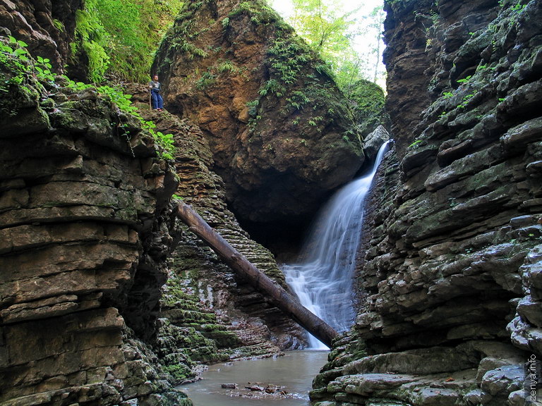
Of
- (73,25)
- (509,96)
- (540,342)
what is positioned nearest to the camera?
(540,342)

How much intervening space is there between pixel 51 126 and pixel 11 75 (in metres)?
0.64

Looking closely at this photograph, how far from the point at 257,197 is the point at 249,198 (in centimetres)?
44

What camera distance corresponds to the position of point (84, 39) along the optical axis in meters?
9.45

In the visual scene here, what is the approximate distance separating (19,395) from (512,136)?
6.49 meters

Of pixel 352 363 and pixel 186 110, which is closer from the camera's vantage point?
pixel 352 363

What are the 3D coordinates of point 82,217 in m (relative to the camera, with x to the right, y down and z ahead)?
(-2.31, 0.18, 4.70)

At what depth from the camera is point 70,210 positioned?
15.2ft

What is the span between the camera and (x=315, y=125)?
62.6 ft

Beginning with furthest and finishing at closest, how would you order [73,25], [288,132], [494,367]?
[288,132] → [73,25] → [494,367]

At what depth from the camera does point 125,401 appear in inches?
181

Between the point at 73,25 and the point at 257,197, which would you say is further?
the point at 257,197

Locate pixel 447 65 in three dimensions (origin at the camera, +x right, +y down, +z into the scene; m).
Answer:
(3.99, -3.11, 8.66)

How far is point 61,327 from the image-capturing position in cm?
460

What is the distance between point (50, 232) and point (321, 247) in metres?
16.8

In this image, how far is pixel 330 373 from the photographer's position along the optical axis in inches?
259

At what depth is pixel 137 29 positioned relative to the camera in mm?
22094

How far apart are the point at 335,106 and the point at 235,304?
11.3 m

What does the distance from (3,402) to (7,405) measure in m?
0.12

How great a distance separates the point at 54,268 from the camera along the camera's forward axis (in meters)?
4.53

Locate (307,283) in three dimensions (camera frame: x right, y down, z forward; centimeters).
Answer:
(170, 377, 1791)

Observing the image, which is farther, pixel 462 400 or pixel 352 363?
pixel 352 363

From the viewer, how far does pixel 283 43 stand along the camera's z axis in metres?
19.8
